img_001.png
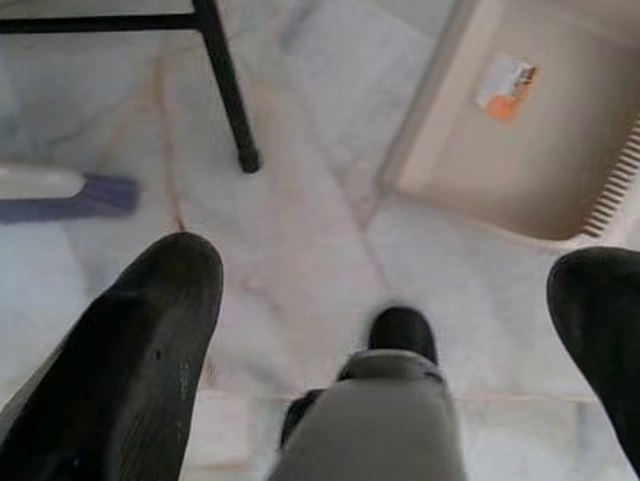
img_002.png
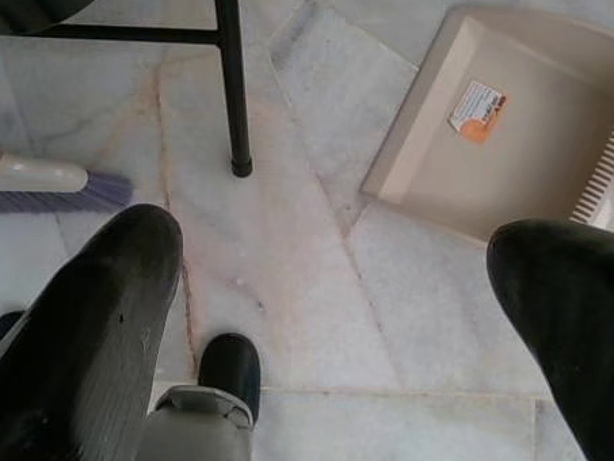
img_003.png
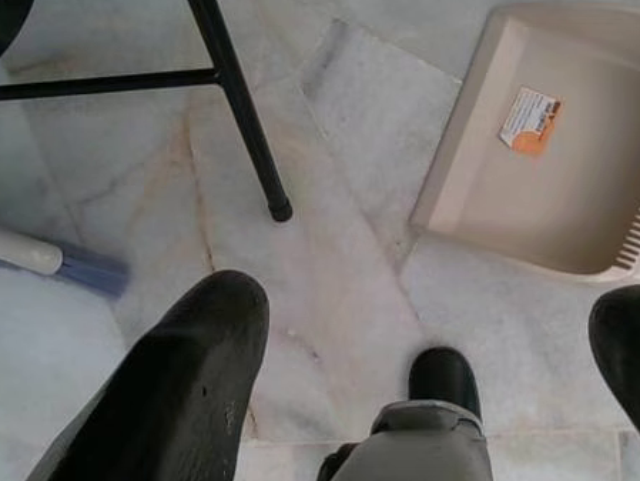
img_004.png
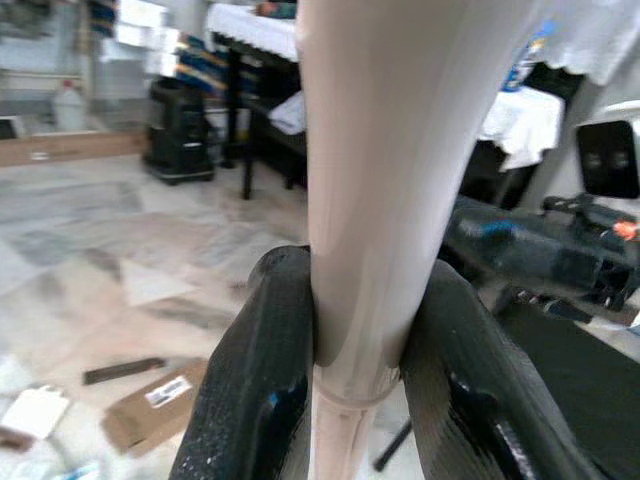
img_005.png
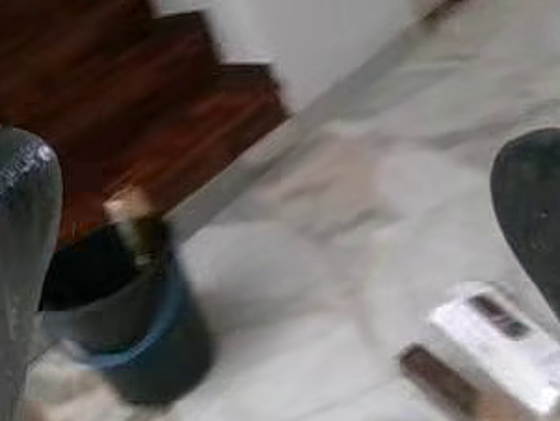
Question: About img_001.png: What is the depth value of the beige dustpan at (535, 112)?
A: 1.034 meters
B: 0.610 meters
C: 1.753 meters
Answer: B

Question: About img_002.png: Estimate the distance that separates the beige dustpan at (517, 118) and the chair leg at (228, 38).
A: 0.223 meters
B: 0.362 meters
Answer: B

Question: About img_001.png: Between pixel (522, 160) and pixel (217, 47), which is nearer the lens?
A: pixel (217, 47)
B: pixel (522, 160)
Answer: A

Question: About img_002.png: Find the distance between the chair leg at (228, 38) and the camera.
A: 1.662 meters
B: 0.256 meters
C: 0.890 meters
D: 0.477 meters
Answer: D

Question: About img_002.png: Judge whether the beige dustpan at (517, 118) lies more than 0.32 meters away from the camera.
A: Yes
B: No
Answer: A

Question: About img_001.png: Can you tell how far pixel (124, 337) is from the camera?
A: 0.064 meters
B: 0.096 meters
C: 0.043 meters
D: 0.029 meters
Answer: A

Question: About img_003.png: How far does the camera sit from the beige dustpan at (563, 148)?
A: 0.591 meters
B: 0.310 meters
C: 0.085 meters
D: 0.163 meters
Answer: A

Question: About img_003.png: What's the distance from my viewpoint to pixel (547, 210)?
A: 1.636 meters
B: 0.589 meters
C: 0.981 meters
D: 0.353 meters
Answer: B

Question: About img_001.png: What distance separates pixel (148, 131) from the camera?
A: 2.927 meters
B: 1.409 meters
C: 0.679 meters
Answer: C

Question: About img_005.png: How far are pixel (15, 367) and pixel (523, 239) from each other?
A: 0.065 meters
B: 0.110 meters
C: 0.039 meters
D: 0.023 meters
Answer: A

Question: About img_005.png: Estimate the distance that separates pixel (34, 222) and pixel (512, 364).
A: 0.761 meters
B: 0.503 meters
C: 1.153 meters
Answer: C

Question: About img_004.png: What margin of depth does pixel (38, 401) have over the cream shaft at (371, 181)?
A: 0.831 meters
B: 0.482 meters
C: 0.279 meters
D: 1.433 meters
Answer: A

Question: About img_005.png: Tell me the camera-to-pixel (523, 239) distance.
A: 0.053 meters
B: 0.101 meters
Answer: B

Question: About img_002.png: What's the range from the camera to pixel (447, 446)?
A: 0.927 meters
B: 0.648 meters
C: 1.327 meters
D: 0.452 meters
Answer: B

